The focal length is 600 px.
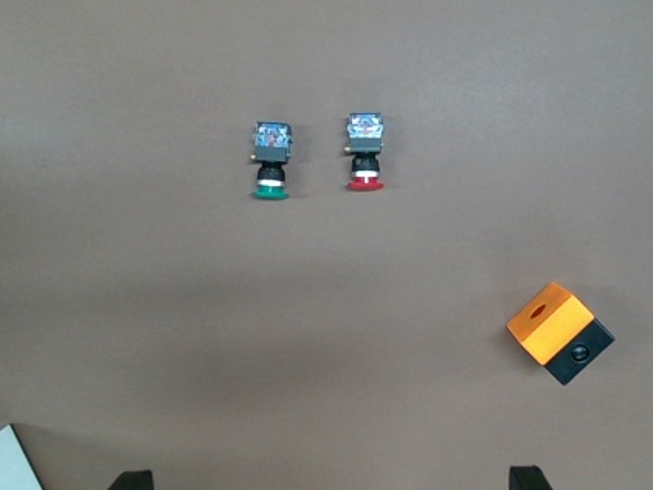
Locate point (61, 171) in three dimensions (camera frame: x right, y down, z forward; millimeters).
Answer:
(-292, -81, 687)

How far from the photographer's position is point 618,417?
662 millimetres

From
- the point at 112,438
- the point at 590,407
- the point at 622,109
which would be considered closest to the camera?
the point at 622,109

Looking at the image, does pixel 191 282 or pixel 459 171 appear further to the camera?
pixel 191 282

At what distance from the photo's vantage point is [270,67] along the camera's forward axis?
25.55 inches

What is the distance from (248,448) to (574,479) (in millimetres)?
386

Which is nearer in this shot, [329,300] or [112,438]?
[329,300]

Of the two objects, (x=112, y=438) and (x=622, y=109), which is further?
(x=112, y=438)

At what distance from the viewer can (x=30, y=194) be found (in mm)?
694

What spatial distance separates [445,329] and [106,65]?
469mm

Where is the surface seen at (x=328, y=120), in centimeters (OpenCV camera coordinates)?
(0.3, -13.4, 65.1)

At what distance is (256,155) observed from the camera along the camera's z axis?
635mm

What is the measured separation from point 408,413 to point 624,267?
29.3cm

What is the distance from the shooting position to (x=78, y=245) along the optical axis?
27.42 inches

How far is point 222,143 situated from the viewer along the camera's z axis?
0.67m

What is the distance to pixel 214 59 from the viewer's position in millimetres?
654

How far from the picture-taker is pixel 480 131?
25.05 inches

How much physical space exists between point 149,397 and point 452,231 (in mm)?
398

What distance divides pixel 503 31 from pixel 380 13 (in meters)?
0.13

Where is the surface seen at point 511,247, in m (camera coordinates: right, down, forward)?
(0.204, 0.003, 0.649)

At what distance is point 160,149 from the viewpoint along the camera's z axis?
673mm

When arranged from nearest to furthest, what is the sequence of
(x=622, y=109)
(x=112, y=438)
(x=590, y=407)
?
1. (x=622, y=109)
2. (x=590, y=407)
3. (x=112, y=438)

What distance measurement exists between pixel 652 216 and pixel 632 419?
0.24 meters
